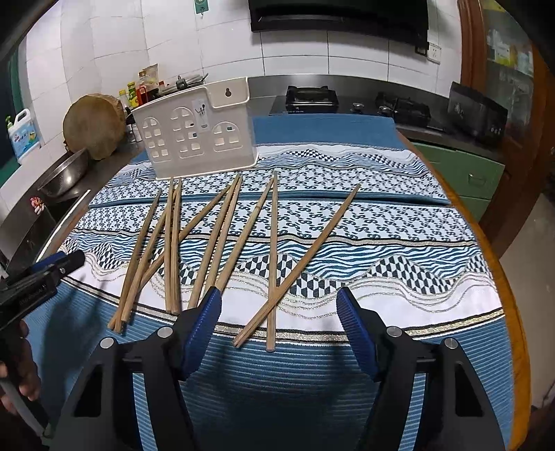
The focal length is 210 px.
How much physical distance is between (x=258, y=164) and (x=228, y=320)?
0.827ft

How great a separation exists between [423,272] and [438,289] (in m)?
0.025

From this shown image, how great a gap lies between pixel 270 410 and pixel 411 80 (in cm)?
138.2

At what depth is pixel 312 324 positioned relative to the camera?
0.157 metres

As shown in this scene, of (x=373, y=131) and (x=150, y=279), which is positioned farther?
(x=373, y=131)

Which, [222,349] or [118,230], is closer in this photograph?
[222,349]

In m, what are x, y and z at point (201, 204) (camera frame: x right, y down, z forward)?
(-0.103, -0.043, 0.278)

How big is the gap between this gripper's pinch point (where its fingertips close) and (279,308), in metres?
0.045

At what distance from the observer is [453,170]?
597mm

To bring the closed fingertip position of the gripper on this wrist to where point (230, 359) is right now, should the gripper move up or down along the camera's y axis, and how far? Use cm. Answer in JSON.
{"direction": "down", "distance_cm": 5.8}

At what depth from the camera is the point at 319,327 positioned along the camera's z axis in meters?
0.153

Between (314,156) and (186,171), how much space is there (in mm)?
215

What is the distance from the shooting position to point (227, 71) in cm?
85.4

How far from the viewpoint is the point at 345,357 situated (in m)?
0.135

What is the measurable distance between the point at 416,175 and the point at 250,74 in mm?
1007

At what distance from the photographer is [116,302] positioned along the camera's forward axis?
17.8cm

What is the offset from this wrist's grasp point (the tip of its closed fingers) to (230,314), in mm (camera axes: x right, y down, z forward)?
(-40, 29, 39)

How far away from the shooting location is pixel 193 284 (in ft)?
0.627

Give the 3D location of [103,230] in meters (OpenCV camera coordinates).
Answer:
(-0.285, -0.009, 0.266)

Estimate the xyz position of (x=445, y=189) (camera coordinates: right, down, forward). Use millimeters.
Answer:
(272, -76, 259)

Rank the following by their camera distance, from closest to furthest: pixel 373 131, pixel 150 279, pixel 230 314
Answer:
pixel 230 314
pixel 150 279
pixel 373 131

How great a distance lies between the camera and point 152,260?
8.54 inches

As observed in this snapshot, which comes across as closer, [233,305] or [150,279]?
[233,305]

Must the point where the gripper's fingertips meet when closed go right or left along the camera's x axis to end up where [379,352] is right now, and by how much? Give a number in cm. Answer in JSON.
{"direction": "right", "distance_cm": 3.7}

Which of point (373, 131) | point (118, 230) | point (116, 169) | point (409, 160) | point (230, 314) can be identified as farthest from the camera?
point (116, 169)

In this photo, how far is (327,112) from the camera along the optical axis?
68.0 cm

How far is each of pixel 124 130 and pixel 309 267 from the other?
0.864 meters
